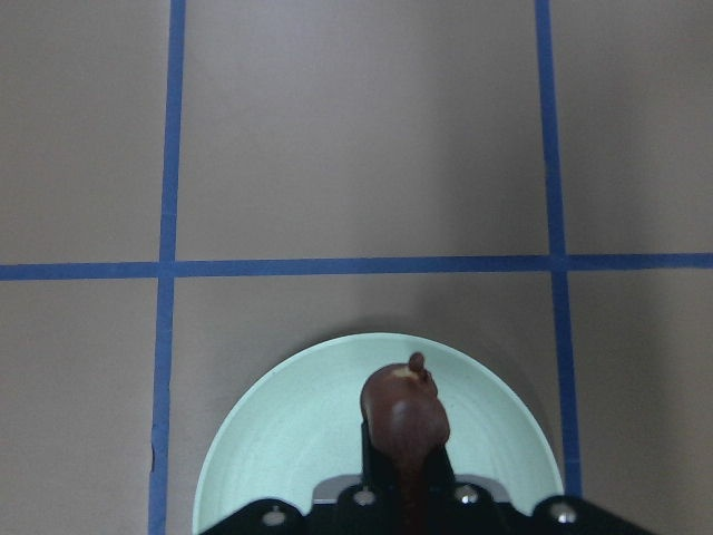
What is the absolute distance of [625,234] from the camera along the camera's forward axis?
322mm

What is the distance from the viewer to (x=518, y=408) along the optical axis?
0.283 metres

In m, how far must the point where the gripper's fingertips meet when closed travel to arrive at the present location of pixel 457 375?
0.141

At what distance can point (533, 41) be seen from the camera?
1.108ft

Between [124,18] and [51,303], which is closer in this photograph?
[51,303]

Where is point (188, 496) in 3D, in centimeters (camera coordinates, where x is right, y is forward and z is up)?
(-10.1, 30.1, -13.4)

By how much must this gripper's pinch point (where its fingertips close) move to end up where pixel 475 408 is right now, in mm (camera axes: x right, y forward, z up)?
(55, 140, -24)

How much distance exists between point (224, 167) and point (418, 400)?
0.754 feet

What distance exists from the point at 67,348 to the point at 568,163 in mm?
331

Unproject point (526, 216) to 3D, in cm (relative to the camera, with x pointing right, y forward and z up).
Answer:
(10.4, 32.4, 3.1)

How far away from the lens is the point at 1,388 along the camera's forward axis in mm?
309

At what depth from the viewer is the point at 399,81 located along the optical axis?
33.4 cm

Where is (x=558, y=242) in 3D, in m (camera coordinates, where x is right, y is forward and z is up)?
(0.123, 0.322, 0.015)

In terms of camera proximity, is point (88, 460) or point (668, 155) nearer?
point (88, 460)

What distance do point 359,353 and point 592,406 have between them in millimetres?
144

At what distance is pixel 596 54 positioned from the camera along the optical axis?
1.105ft

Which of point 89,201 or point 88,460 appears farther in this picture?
point 89,201

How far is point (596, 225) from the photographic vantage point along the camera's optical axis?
0.323 meters

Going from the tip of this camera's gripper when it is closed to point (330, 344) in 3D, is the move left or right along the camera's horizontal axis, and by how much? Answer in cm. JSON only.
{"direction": "left", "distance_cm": 2.9}

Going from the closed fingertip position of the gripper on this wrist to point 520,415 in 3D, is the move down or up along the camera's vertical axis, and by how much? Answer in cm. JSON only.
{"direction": "down", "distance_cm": 2.3}

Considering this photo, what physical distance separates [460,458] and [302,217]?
173 millimetres

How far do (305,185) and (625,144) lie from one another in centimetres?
20.6

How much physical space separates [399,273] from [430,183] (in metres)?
0.061

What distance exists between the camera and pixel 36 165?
0.326 metres

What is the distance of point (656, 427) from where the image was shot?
308 millimetres
